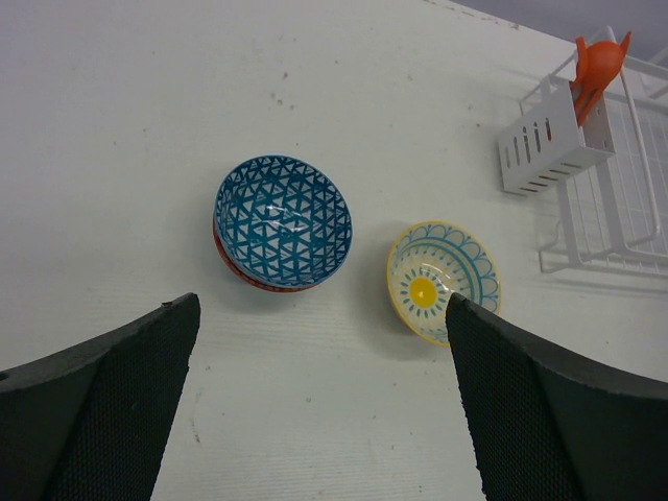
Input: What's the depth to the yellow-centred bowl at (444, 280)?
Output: It's roughly 43.2 centimetres from the lens.
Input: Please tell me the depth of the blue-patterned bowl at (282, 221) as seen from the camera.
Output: About 38.3 centimetres from the camera.
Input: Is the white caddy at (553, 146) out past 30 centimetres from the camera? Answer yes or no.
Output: yes
